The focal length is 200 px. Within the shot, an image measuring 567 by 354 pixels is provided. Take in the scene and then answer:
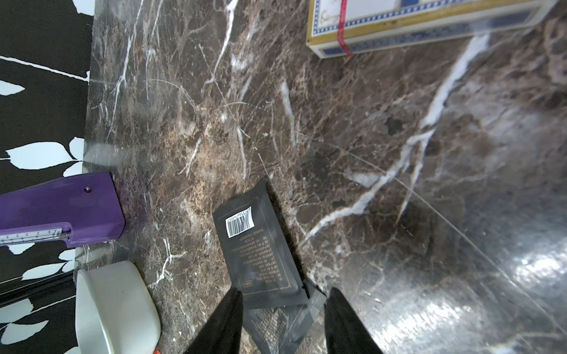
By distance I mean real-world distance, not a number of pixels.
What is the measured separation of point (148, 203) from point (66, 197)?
14.5 centimetres

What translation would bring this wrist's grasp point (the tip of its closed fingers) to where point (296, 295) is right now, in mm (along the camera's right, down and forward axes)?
(11, 28, 52)

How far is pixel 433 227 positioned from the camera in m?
0.100

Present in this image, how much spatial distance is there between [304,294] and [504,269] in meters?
0.107

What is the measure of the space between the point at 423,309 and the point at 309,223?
75mm

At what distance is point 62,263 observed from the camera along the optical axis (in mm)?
680

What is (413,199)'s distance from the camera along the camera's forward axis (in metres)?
0.103

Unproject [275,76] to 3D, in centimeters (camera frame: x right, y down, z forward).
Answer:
(-0.4, -7.1, 14.4)

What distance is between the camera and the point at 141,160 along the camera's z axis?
0.290 metres

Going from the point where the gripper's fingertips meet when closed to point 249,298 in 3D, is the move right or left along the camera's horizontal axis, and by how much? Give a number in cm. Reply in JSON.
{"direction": "left", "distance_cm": 2.8}

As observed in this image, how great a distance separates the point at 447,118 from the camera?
0.092 meters

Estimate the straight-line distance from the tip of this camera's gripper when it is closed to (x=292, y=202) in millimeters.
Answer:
64

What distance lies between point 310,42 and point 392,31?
1.55 inches

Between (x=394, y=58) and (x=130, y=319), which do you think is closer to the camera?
(x=394, y=58)

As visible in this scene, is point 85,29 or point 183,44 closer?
point 183,44

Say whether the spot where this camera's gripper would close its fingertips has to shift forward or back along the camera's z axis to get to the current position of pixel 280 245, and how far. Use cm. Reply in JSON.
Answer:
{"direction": "forward", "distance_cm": 5.5}

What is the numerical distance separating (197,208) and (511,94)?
0.790 feet

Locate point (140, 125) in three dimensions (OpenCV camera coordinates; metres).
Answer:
(-0.196, -0.074, 0.280)

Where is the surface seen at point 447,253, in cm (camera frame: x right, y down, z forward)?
(8.2, 3.3, 9.8)

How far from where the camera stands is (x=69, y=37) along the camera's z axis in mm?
353

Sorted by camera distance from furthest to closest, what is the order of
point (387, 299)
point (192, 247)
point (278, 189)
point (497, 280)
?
1. point (192, 247)
2. point (278, 189)
3. point (387, 299)
4. point (497, 280)

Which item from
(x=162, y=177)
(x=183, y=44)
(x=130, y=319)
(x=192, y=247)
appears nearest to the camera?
(x=183, y=44)

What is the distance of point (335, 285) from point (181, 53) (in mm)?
247

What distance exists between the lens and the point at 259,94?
154 millimetres

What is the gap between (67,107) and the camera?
1.359 feet

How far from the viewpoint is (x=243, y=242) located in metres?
0.170
